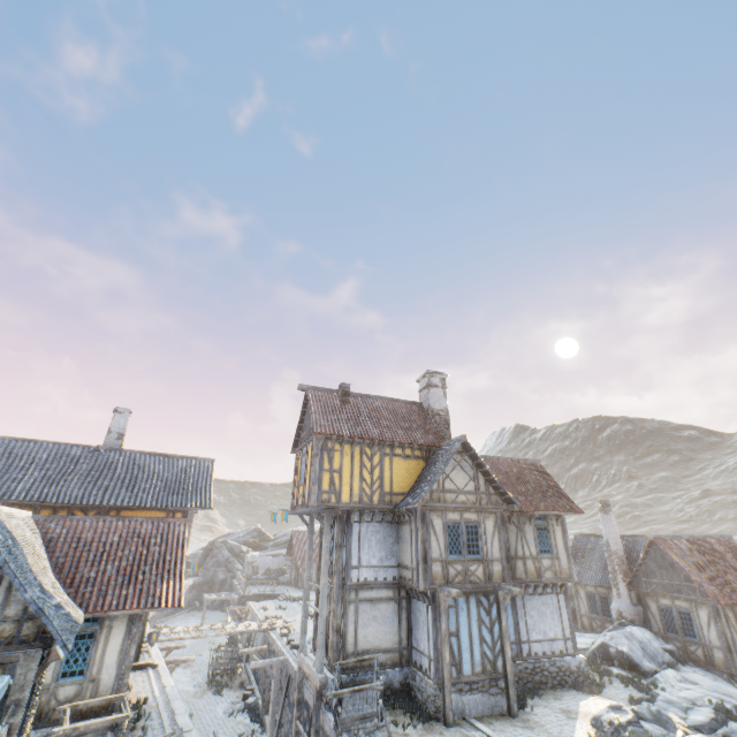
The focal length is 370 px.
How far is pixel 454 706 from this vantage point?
13.1m

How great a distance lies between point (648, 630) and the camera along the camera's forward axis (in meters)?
20.1

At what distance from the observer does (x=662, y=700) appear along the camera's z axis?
45.3 feet

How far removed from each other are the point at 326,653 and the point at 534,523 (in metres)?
11.2

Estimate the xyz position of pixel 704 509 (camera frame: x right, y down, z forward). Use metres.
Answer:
(59.78, 25.12, 65.62)

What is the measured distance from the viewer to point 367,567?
15.9 metres

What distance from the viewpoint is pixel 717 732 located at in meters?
12.2

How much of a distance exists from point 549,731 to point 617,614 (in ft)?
43.1

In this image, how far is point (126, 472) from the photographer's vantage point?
19.7 m

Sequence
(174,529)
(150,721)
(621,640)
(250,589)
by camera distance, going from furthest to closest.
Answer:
(250,589) → (621,640) → (174,529) → (150,721)

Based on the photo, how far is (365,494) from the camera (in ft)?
53.9

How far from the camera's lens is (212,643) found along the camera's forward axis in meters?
32.8

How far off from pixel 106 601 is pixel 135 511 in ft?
21.2

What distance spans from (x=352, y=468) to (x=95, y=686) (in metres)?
11.1

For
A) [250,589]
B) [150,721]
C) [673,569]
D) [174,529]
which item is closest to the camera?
[150,721]

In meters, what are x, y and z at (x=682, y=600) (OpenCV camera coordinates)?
(16.84, 12.46, 19.78)

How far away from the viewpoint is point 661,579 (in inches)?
814

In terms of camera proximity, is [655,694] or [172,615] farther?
[172,615]

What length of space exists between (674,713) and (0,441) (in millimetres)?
30595

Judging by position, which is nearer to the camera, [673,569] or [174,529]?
[174,529]

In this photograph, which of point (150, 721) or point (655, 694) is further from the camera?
point (655, 694)

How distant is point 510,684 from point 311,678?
24.6 ft

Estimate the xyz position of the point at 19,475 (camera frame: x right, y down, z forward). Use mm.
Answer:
(-16153, 4923, 17031)
